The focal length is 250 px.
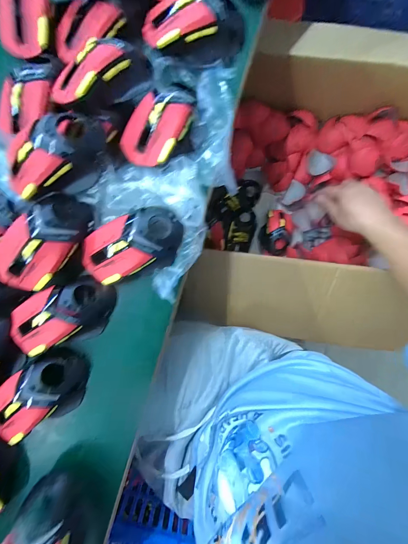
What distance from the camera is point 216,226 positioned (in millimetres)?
559

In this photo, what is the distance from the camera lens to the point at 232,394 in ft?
1.250

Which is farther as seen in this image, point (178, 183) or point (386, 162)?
point (386, 162)

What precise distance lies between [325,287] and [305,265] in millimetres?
57

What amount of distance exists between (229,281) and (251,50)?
0.335 metres

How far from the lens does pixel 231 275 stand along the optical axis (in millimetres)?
454

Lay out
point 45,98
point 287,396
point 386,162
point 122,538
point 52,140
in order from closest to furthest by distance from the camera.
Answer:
point 52,140
point 45,98
point 287,396
point 122,538
point 386,162

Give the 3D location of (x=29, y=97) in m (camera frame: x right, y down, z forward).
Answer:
(-0.186, -0.186, 0.262)

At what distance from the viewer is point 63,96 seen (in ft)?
0.844

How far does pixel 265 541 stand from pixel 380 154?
26.53 inches

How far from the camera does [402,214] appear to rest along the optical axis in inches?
20.31

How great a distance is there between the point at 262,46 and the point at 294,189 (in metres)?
0.295

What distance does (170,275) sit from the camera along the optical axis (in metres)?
0.288

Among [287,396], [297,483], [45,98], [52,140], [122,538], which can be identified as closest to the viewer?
[297,483]

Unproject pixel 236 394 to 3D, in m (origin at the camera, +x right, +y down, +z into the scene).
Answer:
(0.051, 0.189, 0.380)

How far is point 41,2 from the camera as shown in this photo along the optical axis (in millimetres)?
271

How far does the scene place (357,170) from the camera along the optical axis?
557mm

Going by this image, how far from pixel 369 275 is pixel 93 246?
0.423 m

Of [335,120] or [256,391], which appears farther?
[335,120]

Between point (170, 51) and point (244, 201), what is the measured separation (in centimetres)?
35.3

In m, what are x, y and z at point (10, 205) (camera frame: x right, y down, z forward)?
(-0.214, -0.073, 0.272)

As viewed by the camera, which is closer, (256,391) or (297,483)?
(297,483)

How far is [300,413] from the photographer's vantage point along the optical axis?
286 millimetres
